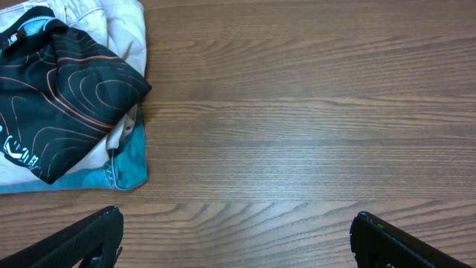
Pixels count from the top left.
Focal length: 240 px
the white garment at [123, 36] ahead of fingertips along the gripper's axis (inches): 12.7
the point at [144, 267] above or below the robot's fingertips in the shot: below
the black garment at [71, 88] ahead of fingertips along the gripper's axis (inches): 7.3
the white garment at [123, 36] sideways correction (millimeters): left 177
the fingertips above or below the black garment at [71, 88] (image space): below
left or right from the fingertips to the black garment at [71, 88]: left
